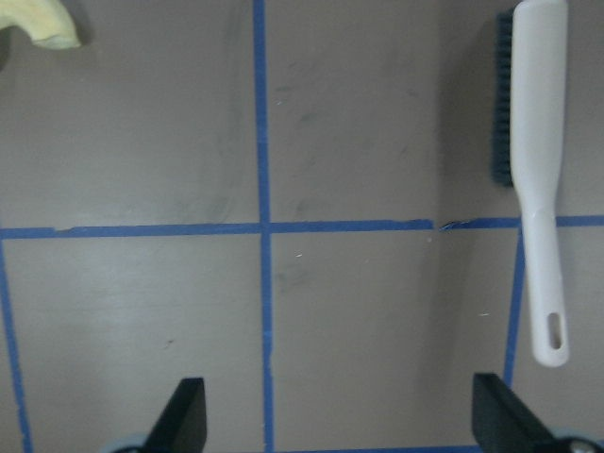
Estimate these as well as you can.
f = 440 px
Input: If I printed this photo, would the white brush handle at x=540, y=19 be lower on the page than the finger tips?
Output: No.
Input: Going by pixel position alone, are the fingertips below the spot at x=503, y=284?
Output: Yes.
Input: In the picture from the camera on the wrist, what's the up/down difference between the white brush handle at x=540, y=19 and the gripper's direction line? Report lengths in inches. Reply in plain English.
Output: In tool coordinates, the vertical delta from the gripper's pointing axis to the white brush handle at x=540, y=19 is 7.7in up.
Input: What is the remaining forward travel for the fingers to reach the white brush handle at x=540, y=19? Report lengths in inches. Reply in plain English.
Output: Along the gripper's pointing direction, the white brush handle at x=540, y=19 lies ahead of the fingertips by 6.9in.
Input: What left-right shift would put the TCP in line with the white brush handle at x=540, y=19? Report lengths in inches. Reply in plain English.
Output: Measured sideways from the fingers, the position of the white brush handle at x=540, y=19 is 6.3in to the right.
